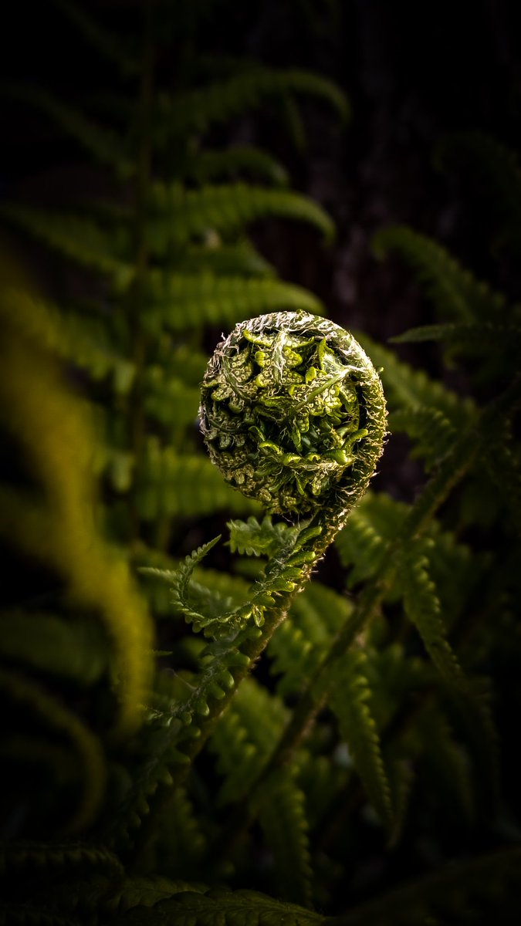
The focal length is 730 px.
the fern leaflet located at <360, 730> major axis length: 4.5 cm
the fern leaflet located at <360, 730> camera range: 18.3 cm
